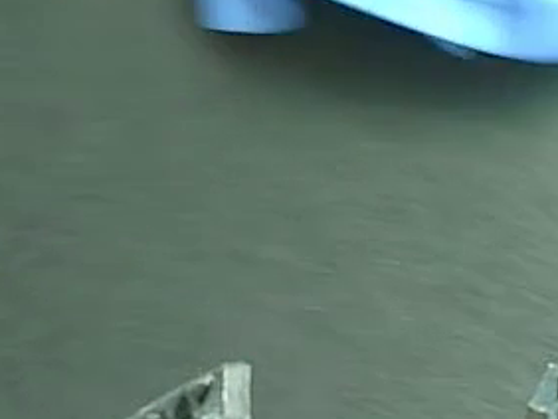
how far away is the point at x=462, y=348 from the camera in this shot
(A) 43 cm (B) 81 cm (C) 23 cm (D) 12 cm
C
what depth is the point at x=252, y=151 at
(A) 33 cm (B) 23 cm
B
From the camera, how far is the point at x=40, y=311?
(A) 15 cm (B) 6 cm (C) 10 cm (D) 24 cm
D
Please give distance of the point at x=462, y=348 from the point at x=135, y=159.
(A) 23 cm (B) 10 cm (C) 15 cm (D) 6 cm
B
